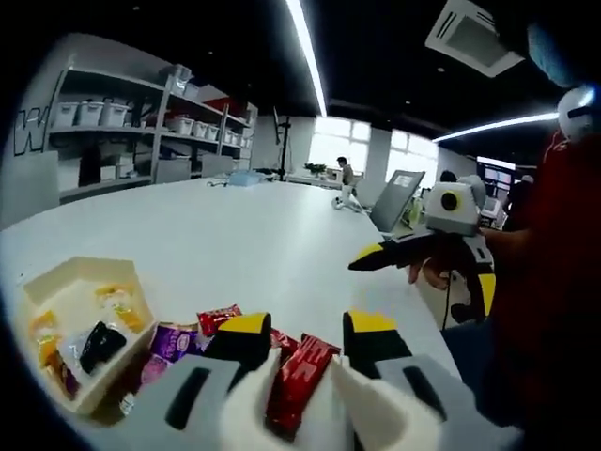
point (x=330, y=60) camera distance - 247.2cm
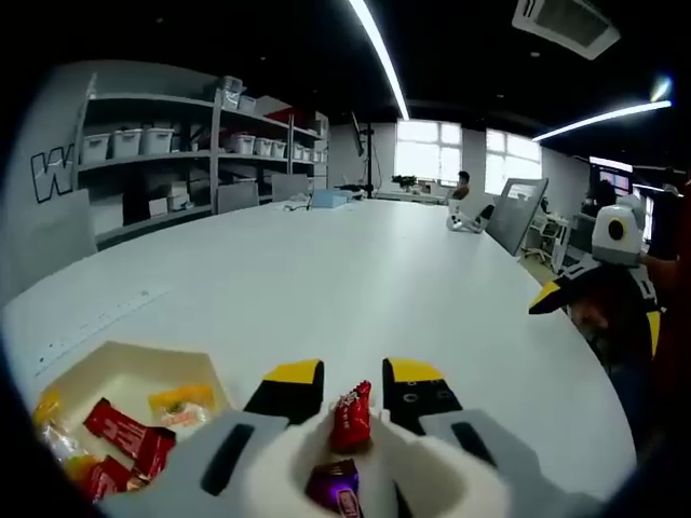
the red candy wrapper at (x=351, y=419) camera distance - 9.3cm
